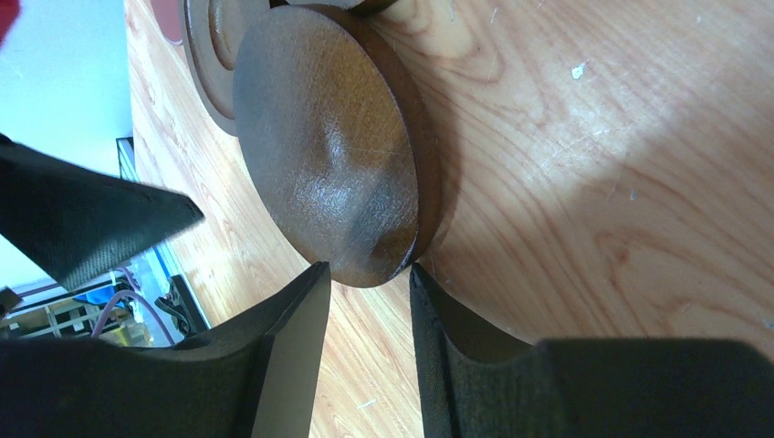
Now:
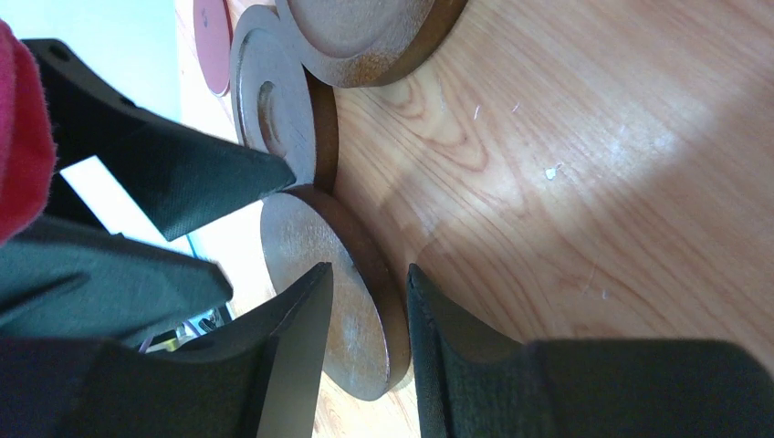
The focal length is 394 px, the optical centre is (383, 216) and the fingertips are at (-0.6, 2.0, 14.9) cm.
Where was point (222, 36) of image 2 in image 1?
out of view
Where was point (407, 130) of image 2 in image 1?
[409, 49]
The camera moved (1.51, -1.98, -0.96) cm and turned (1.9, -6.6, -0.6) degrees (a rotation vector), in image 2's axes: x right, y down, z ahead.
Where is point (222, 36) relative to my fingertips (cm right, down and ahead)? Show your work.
In image 1: out of view, so can't triangulate
Depth ~ 26.3 cm
Right of the camera ~ -10.9 cm
Down from the camera ~ -12.2 cm
From the fingertips = (right, down, depth) - fingertips = (-10.9, -12.2, 26.3) - (-0.6, 2.0, 14.9) = (-10.3, -14.2, 11.4) cm
Between the fingers? no
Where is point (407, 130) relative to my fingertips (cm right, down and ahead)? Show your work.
In image 1: (409, 49)
Lens distortion: small
Corrected for the turn = (409, 49) rotated by (-1.9, 6.6, 0.6) degrees = (456, 62)
Disparity in y = 62 - 130 = -68 px
Pixels from centre = 62 - 216 = -154 px
Depth = (focal length * move down - pixels from centre * move ahead) / disparity = (394 * (-1.98) - (-154) * (-0.96)) / (-68) = (-780.12 - 147.84) / (-68) = -927.96 / (-68) = 13.6 cm
Right of the camera = (x - centre x) * depth / focal length = (407 - 383) * 13.6 / 394 = 0.8 cm
Down from the camera = (y - centre y) * depth / focal length = (130 - 216) * 13.6 / 394 = -3.0 cm
From the fingertips = (right, down, depth) - fingertips = (0.8, -3.0, 13.6) - (-0.6, 2.0, 14.9) = (1.4, -5.0, -1.3) cm
Between the fingers? no
